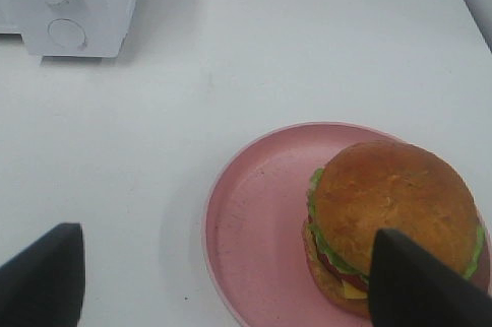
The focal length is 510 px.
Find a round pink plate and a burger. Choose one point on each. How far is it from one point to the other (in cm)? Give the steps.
Round pink plate: at (262, 240), depth ≈ 38.9 cm
Burger: at (392, 213), depth ≈ 28.2 cm
Difference in the image plane ≈ 7.6 cm
Depth difference = 38.9 - 28.2 = 10.7 cm
Total distance = √(difference in the image plane² + depth difference²) = √(7.6² + 10.7²) = 13.1 cm
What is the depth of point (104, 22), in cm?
49.1
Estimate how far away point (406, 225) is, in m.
0.28
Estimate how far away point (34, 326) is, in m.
0.09
